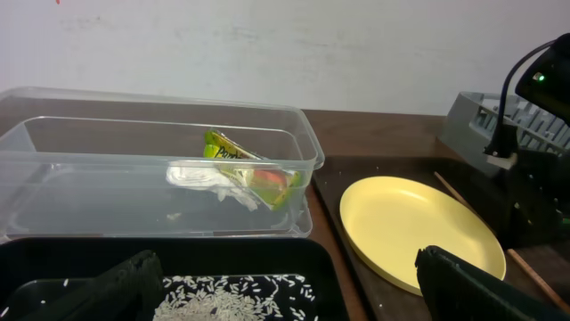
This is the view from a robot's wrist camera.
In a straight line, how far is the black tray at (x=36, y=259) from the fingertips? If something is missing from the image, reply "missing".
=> Something like 24.7 centimeters.
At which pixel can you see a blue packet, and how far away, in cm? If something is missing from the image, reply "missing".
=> missing
